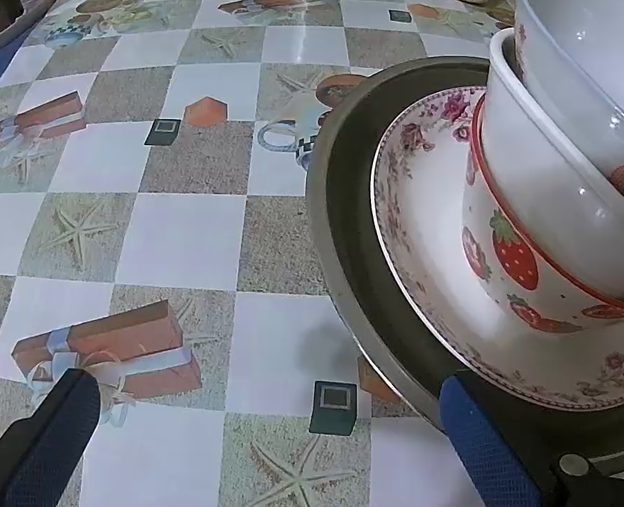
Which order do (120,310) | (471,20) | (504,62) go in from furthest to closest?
(471,20) > (120,310) > (504,62)

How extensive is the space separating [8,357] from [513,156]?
0.246 metres

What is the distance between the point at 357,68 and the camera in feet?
1.008

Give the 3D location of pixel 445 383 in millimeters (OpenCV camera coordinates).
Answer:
(36, 35, 110)

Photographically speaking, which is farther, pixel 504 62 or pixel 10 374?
pixel 10 374

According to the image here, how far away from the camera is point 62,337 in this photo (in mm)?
195

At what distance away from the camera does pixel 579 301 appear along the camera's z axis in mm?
124

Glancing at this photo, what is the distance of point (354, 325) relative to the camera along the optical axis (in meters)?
0.146

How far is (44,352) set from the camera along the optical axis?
7.47 inches

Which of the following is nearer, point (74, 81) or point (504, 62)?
point (504, 62)

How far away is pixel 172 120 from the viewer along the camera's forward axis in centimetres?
27.3

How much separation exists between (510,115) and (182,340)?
169mm

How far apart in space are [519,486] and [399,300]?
9.2 centimetres

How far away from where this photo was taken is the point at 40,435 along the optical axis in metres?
0.072

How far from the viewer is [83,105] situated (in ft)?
0.922

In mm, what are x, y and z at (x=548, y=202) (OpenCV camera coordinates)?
(69, -15, 113)

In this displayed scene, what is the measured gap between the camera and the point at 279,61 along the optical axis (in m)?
0.308

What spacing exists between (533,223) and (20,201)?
28.2 cm

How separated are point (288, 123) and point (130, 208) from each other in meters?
0.115

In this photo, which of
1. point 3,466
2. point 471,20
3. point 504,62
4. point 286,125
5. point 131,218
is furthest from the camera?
point 471,20

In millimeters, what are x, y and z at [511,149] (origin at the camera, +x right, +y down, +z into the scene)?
(61, -31, 119)

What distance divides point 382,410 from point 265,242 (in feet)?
0.345

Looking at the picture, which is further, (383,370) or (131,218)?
(131,218)
